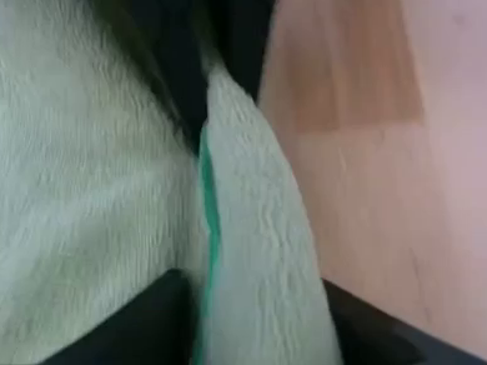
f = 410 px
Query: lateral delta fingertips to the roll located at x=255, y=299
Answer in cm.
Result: Right: 0.3 cm
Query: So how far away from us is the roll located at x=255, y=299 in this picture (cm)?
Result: 9.0 cm
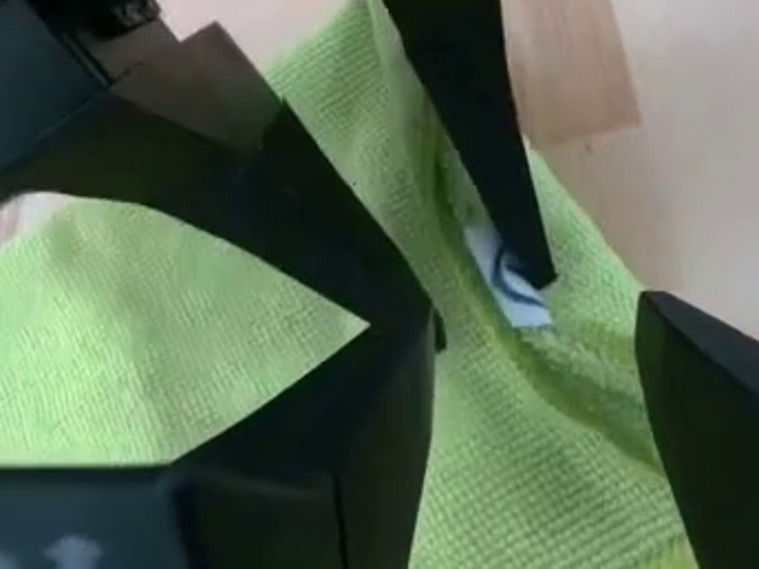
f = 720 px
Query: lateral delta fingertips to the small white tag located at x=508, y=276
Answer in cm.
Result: Left: 0.2 cm
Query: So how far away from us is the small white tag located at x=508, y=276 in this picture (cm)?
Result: 14.0 cm
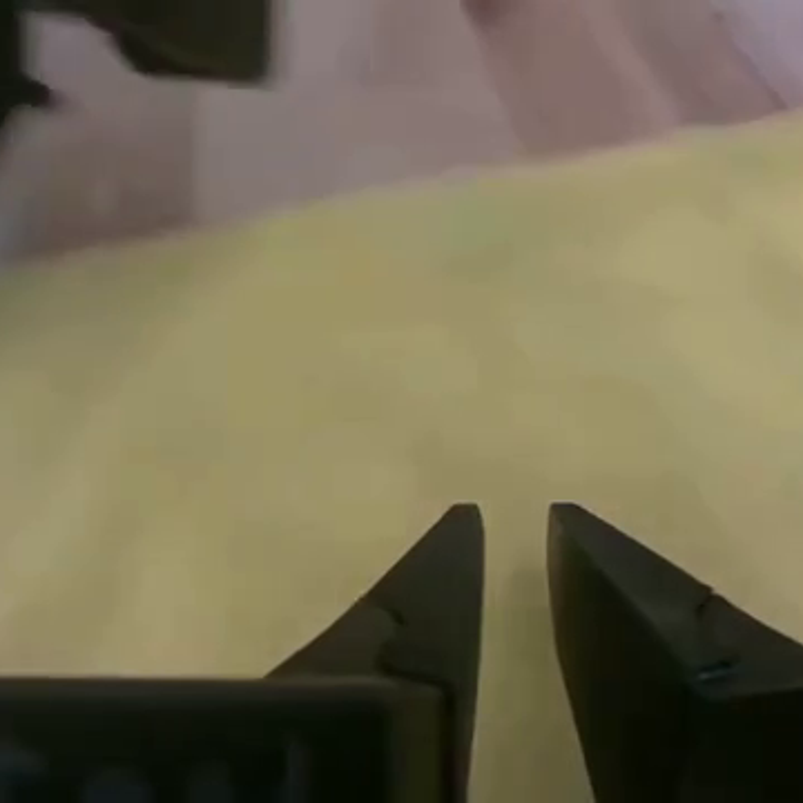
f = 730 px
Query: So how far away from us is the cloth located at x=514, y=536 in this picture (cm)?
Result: 13.1 cm
